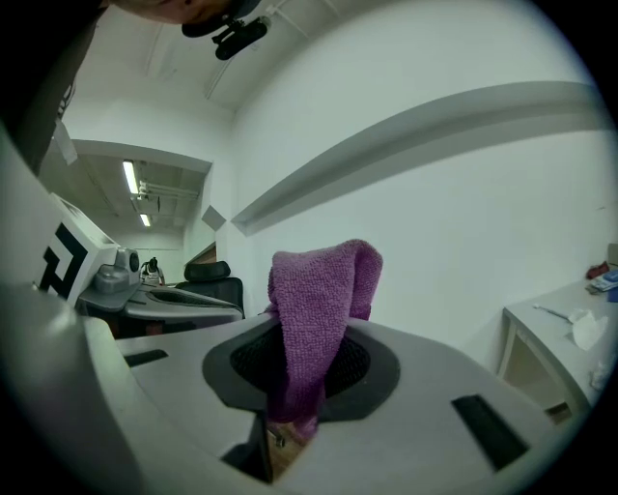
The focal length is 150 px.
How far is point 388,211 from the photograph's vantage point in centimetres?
54.2

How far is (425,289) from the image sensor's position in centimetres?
44.5

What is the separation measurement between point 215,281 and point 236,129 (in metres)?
1.683

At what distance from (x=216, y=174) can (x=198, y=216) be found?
191.4 cm

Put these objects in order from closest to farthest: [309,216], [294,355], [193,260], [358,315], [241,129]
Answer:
[294,355], [358,315], [309,216], [241,129], [193,260]

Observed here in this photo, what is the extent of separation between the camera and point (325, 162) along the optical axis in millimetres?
645

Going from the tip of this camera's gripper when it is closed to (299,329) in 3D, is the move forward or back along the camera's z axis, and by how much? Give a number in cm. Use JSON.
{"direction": "back", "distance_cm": 3.4}

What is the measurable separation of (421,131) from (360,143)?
26.6 centimetres

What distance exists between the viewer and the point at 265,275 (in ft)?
3.702

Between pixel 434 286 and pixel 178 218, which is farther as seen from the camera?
pixel 178 218

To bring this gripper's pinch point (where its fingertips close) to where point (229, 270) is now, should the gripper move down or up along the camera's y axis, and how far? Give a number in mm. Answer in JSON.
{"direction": "down", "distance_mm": 169}

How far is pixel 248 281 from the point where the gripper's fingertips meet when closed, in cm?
130.9

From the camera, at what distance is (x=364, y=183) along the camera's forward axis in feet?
1.991

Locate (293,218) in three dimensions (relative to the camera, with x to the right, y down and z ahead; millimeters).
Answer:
(-86, -163, 916)

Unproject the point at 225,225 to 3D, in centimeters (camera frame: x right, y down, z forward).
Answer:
(-74.5, -16.3, 123.2)

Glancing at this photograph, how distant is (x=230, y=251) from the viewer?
1.193m

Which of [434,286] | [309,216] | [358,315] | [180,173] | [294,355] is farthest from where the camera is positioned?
[180,173]

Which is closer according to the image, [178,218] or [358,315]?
[358,315]

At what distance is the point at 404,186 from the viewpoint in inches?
19.43

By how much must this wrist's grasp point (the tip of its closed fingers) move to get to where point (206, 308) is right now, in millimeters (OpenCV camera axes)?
(-82, 5, 1)

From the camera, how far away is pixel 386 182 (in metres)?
0.540

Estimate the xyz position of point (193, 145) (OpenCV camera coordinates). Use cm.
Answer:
(-114.6, -99.4, 108.6)

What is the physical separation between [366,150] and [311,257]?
0.693 m

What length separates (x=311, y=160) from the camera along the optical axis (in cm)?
62.4

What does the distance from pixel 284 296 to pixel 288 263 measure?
2.0 cm

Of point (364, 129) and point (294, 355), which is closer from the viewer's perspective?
point (294, 355)

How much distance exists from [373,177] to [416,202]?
216mm
